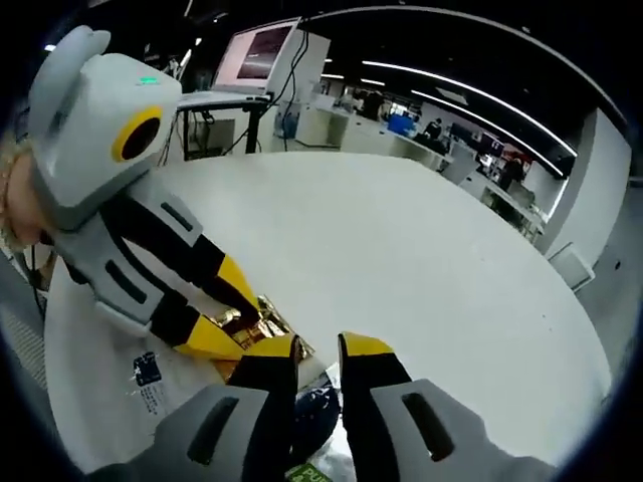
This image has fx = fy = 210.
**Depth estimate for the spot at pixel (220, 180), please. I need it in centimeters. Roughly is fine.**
Depth: 32 centimeters.

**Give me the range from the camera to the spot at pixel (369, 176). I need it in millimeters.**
It's 487 millimeters away.

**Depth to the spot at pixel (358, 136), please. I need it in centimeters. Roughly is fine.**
Maybe 246 centimeters.

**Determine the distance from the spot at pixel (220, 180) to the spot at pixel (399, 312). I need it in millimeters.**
I'd say 322 millimeters.

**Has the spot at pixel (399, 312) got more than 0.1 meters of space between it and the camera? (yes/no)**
yes

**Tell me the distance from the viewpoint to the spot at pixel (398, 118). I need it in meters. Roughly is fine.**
It's roughly 2.17 meters from the lens.

